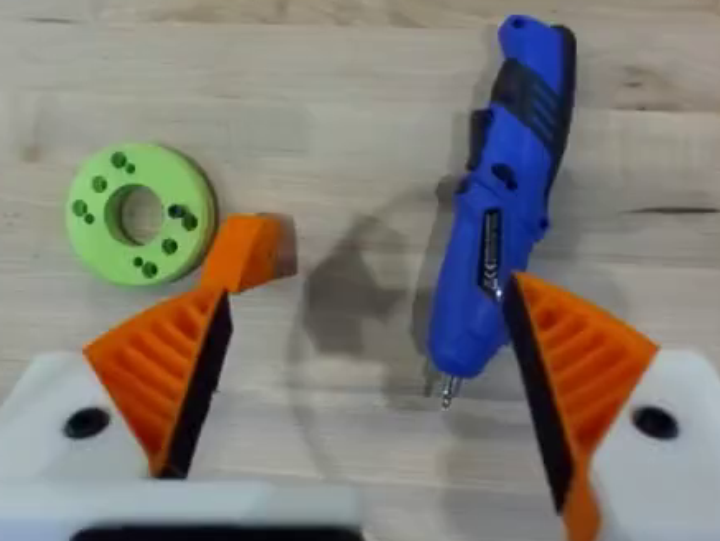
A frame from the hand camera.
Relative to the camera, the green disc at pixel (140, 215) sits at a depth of 0.38 metres.
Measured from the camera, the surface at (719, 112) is 0.36 metres away.
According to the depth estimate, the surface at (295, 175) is 0.38 metres from the camera.
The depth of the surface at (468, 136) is 0.37 metres.
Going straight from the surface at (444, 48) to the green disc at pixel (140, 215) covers 0.22 metres.
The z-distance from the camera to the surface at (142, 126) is 0.38 metres.
